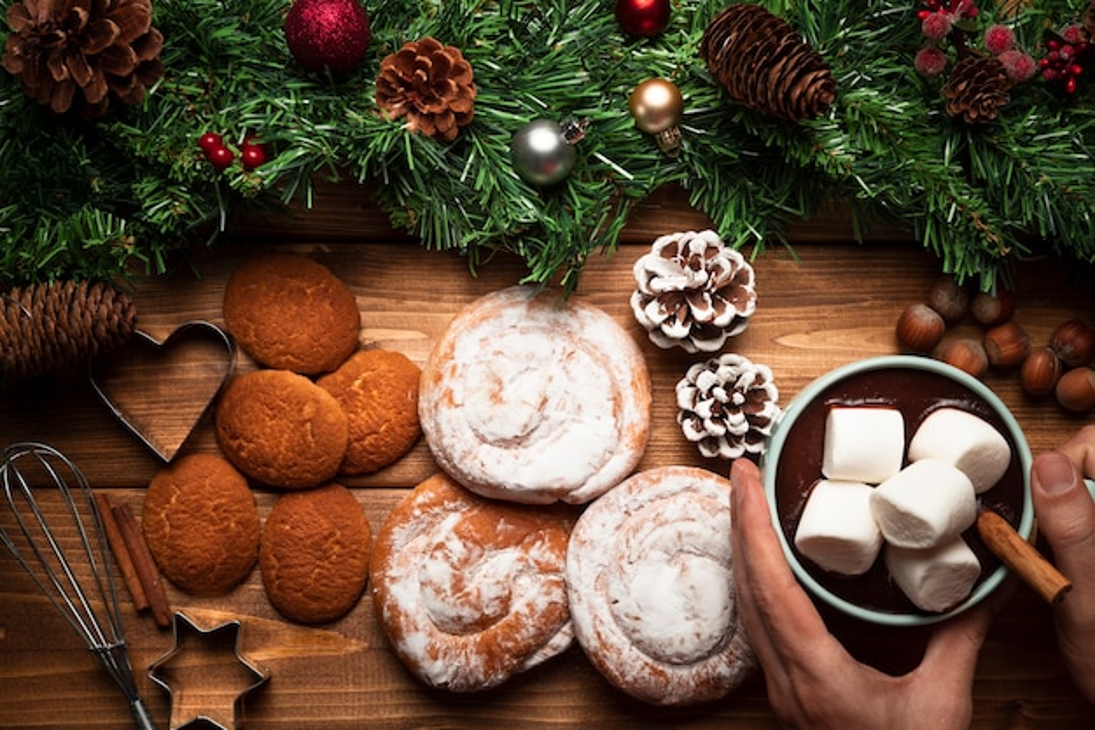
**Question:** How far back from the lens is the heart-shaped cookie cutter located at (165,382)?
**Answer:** approximately 24.4 inches

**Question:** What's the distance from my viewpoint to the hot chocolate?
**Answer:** approximately 22.8 inches

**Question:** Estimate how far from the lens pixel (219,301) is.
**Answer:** approximately 24.5 inches

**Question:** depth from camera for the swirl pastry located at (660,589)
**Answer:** approximately 23.4 inches

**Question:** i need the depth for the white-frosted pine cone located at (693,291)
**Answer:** approximately 23.3 inches

